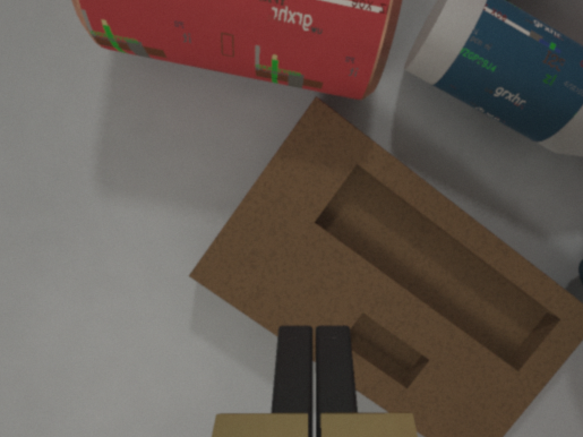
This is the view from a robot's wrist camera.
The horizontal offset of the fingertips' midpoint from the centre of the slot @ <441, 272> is 0.067 meters.
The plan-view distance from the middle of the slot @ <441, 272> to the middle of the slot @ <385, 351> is 0.048 meters.
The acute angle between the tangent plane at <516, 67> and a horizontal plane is 18 degrees.
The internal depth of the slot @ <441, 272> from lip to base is 0.013 meters.
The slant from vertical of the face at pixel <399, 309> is 90 degrees.
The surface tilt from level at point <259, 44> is 49 degrees.
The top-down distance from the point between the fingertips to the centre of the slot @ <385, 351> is 0.056 meters.
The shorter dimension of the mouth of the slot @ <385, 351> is 0.019 meters.
